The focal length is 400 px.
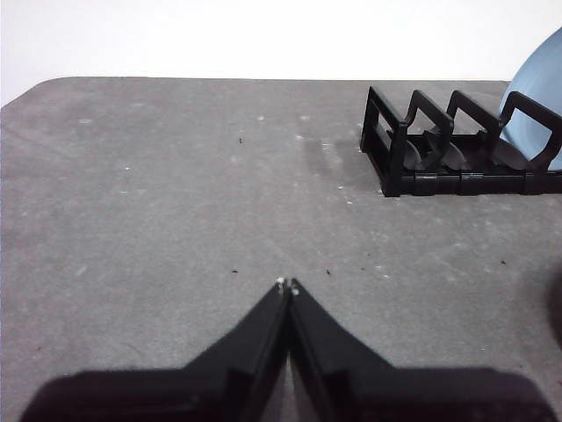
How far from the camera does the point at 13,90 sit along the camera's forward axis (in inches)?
28.70

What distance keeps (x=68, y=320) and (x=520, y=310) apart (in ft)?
1.025

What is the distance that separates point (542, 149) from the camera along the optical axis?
0.460 metres

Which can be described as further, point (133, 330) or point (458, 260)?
point (458, 260)

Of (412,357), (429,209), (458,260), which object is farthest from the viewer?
(429,209)

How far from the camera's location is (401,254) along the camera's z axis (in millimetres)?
335

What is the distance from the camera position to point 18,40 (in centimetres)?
68.8

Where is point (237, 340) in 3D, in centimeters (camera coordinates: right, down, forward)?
(-1.1, 2.9, 8.9)

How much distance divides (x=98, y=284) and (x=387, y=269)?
0.724 ft

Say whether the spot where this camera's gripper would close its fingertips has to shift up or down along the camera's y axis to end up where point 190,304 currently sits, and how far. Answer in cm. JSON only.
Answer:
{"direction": "down", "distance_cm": 3.9}

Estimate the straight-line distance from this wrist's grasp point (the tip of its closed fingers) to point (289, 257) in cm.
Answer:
19.6

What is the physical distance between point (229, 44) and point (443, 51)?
395mm

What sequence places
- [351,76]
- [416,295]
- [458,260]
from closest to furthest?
1. [416,295]
2. [458,260]
3. [351,76]

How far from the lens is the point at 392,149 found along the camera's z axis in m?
0.394

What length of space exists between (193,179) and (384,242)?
21.0 centimetres

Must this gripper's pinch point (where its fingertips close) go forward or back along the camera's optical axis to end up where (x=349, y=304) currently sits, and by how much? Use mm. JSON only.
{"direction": "forward", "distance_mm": 155}

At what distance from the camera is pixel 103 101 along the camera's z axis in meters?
0.617

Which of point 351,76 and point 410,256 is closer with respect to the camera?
point 410,256

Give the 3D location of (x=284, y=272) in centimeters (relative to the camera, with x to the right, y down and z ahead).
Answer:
(-0.2, 4.8, 31.2)

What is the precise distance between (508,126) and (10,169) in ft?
1.921

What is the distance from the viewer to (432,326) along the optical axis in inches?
10.69

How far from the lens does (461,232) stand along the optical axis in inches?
14.22

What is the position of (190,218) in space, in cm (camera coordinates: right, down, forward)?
(-9.0, 0.6, 36.9)

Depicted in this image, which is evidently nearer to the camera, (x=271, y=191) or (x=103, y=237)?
(x=103, y=237)

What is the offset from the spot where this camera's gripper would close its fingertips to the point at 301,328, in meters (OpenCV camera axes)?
(0.003, 0.001, -0.037)

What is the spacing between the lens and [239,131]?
0.540m

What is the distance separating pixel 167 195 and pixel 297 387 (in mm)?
324
